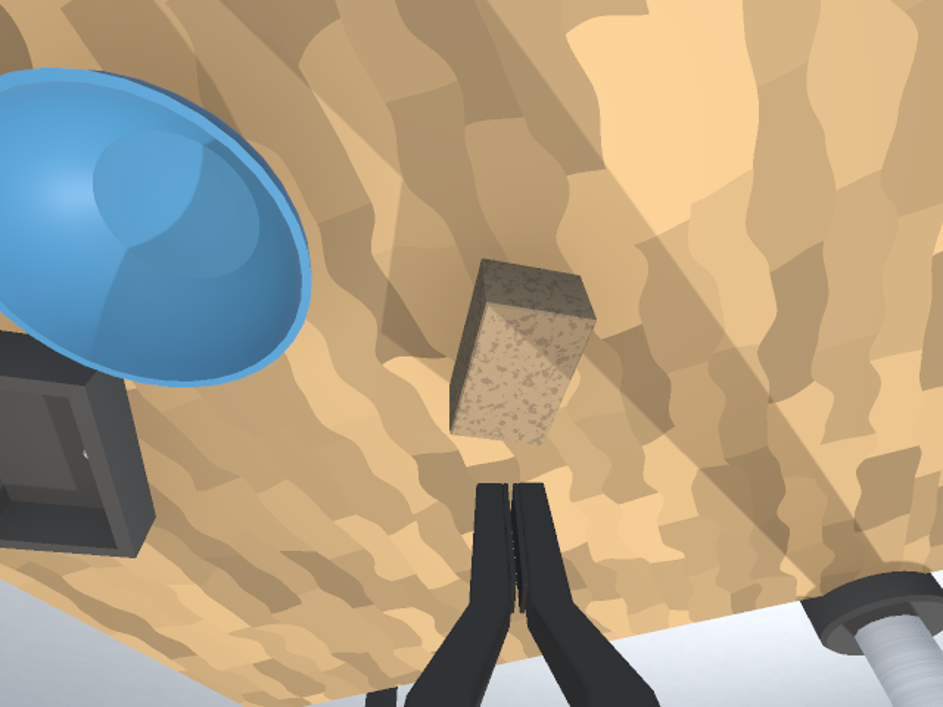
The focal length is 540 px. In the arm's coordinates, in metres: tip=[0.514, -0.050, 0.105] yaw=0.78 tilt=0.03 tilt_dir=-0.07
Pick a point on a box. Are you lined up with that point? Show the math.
Box: at (517, 352)
Where the gripper would land: (482, 249)
Error right in the picture ≈ 0.011 m
Error up in the picture ≈ -0.025 m
Picture right, in the arm's axes = (cos(yaw), sin(yaw)) = (cos(0.78), sin(0.78)) = (0.711, 0.703)
Picture up, in the arm's axes = (-sin(yaw), cos(yaw)) = (-0.703, 0.711)
Move = error right × picture right + error up × picture up = 0.011 × (0.711, 0.703) + (-0.025) × (-0.703, 0.711) = (0.025, -0.010) m
New position = tip + move = (0.514, -0.050) + (0.025, -0.010) = (0.539, -0.060) m
Length of the move = √(0.025² + (-0.010)²) = 0.027 m
Lined up (within 0.02 m)? 0.027 ≥ 0.02, so no
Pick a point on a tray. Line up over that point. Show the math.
Tray: at (56, 461)
Where the gripper would land: (482, 249)
Error right in the picture ≈ -0.214 m
Error up in the picture ≈ -0.112 m
Picture right, in the arm's axes = (cos(yaw), sin(yaw)) = (cos(0.78), sin(0.78)) = (0.711, 0.703)
Picture up, in the arm's axes = (-sin(yaw), cos(yaw)) = (-0.703, 0.711)
Move = error right × picture right + error up × picture up = -0.214 × (0.711, 0.703) + (-0.112) × (-0.703, 0.711) = (-0.073, -0.230) m
New position = tip + move = (0.514, -0.050) + (-0.073, -0.230) = (0.441, -0.280) m
Length of the move = √((-0.073)² + (-0.230)²) = 0.241 m
Lined up already (within 0.02 m)? 0.241 ≥ 0.02, so no
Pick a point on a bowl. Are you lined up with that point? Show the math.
Bowl: at (143, 231)
Where the gripper would land: (482, 249)
Error right in the picture ≈ -0.124 m
Error up in the picture ≈ 0.011 m
Picture right, in the arm's axes = (cos(yaw), sin(yaw)) = (cos(0.78), sin(0.78)) = (0.711, 0.703)
Picture up, in the arm's axes = (-sin(yaw), cos(yaw)) = (-0.703, 0.711)
Move = error right × picture right + error up × picture up = -0.124 × (0.711, 0.703) + 0.011 × (-0.703, 0.711) = (-0.096, -0.079) m
New position = tip + move = (0.514, -0.050) + (-0.096, -0.079) = (0.418, -0.129) m
Length of the move = √((-0.096)² + (-0.079)²) = 0.124 m
Lined up (within 0.02 m)? 0.124 ≥ 0.02, so no
